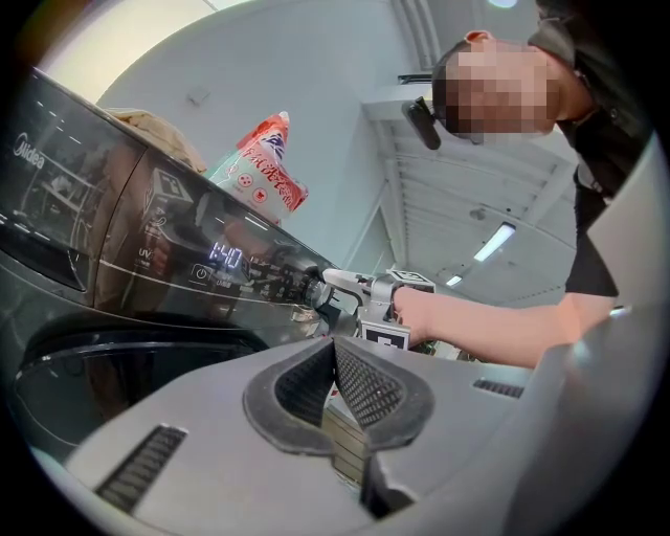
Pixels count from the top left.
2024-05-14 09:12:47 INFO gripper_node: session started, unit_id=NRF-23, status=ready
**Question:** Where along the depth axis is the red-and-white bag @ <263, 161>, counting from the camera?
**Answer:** 22 cm

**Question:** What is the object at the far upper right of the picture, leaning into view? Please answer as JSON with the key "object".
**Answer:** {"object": "person"}

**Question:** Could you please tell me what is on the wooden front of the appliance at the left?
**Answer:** The appliance's front is actually glossy and black rather than wooden, and it has a control panel on it.

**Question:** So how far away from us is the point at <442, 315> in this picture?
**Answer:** 15 cm

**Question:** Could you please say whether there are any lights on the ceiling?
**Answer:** Yes, there are.

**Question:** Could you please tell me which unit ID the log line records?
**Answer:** The unit ID recorded in the log line is NRF-23.

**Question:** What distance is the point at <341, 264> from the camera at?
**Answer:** 195 cm

